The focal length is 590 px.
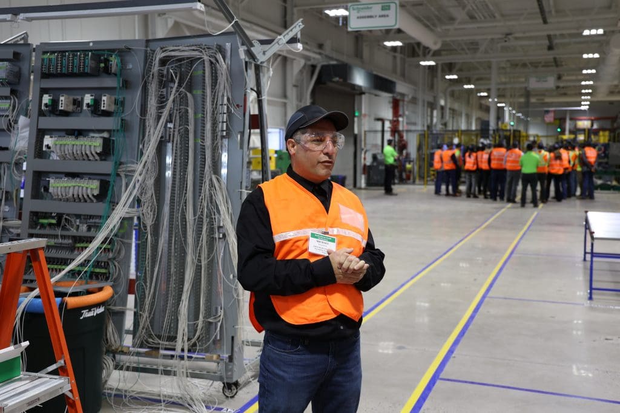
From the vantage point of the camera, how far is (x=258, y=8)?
15.3 meters

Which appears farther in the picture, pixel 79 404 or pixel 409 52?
pixel 409 52

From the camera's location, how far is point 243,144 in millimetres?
3852

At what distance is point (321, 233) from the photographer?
2.10 m

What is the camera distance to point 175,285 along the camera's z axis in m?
3.96

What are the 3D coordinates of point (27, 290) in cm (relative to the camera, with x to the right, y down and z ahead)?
(-176, 52, 370)

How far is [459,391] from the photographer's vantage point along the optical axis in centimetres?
400

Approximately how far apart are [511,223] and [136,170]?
10.4 metres

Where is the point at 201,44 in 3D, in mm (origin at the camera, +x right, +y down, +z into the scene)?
(-711, -1062, 3879)

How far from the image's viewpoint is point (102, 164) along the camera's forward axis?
3.98 metres

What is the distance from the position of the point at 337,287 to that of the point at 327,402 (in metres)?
0.45

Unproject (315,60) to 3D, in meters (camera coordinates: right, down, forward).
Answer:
(0.16, -4.52, 18.30)

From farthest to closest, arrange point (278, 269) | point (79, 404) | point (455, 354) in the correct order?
point (455, 354) > point (79, 404) > point (278, 269)

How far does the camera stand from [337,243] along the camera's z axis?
7.02ft

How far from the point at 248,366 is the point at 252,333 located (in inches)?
44.1

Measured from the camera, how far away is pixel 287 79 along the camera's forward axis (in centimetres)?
1788

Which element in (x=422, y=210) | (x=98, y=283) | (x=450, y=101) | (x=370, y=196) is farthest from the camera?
(x=450, y=101)

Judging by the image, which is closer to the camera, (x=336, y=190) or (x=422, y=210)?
(x=336, y=190)

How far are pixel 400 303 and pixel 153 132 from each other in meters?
3.43

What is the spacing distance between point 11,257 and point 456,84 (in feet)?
108

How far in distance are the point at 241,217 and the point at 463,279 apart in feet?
18.9

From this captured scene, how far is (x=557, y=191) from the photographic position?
1759 centimetres

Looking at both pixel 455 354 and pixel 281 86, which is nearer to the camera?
pixel 455 354
